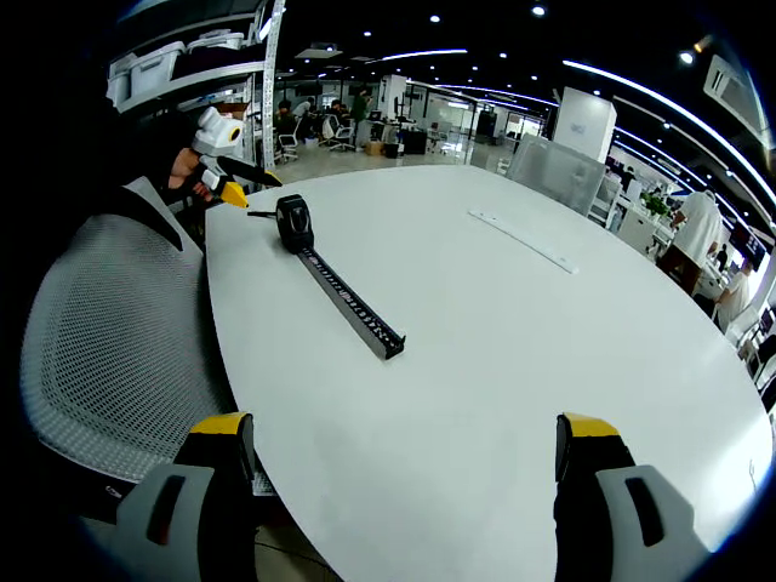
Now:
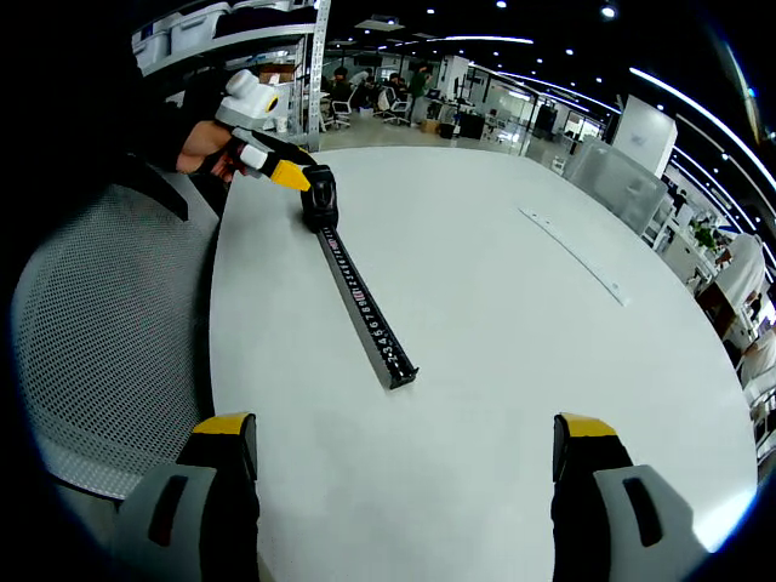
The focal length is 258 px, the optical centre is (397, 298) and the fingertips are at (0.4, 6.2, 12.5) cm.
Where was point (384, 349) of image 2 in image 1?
[375, 329]
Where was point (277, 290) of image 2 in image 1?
[273, 301]
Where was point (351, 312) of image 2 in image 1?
[341, 309]
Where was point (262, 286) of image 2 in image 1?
[259, 300]
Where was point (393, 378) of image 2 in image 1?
[387, 349]
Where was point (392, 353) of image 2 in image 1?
[381, 331]
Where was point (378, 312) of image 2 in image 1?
[365, 305]
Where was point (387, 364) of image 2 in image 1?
[380, 340]
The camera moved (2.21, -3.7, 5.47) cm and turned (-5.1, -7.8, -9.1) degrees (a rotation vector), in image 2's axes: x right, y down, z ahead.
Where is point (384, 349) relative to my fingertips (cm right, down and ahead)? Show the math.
Same point in image 1: (375, 329)
Lens distortion: small
With the camera's turn undone = (375, 329) rotated by (5.1, 7.8, 9.1) degrees = (407, 305)
Shift in y = 305 − 349 = -44 px
Pixels from centre = 305 − 298 = 7 px
Depth = (focal length × move down − pixels from centre × move ahead) ÷ shift = (258 × (-3.7) − 7 × 5.47) ÷ (-44) = (-954.6 − 38.29) ÷ (-44) = -992.89 ÷ (-44) = 22.6 cm
Right of the camera = (x − centre x) × depth ÷ focal length = (384 − 397) × 22.6 ÷ 258 = -1.1 cm
Down from the camera = (y − centre y) × depth ÷ focal length = (349 − 298) × 22.6 ÷ 258 = 4.5 cm
From the fingertips = (right, down, depth) − fingertips = (-1.1, 4.5, 22.6) − (0.4, 6.2, 12.5) = (-1.5, -1.7, 10.1) cm
Between the fingers? no
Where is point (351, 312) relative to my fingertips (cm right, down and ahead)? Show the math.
Same point in image 1: (341, 309)
Lens distortion: small
With the camera's turn undone = (341, 309) rotated by (5.1, 7.8, 9.1) degrees = (378, 280)
Shift in y = 280 − 312 = -32 px
Pixels from centre = 280 − 298 = -18 px
Depth = (focal length × move down − pixels from centre × move ahead) ÷ shift = (258 × (-3.7) − (-18) × 5.47) ÷ (-32) = (-954.6 − (-98.46)) ÷ (-32) = -856.14 ÷ (-32) = 26.8 cm
Right of the camera = (x − centre x) × depth ÷ focal length = (351 − 397) × 26.8 ÷ 258 = -4.8 cm
Down from the camera = (y − centre y) × depth ÷ focal length = (312 − 298) × 26.8 ÷ 258 = 1.5 cm
From the fingertips = (right, down, depth) − fingertips = (-4.8, 1.5, 26.8) − (0.4, 6.2, 12.5) = (-5.2, -4.7, 14.3) cm
Between the fingers? no
